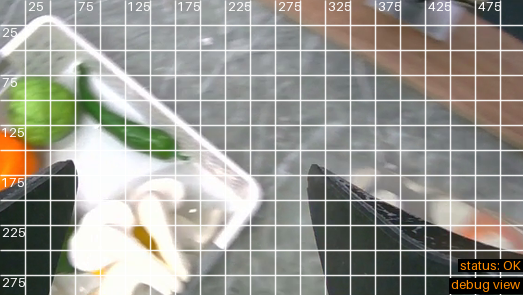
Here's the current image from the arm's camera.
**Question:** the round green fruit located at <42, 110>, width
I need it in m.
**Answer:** 0.070 metres

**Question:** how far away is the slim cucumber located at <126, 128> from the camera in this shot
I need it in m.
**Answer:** 0.430 metres

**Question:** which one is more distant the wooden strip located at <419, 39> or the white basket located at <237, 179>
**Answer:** the wooden strip

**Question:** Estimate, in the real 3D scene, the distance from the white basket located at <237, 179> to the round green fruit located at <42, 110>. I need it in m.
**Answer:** 0.207 metres

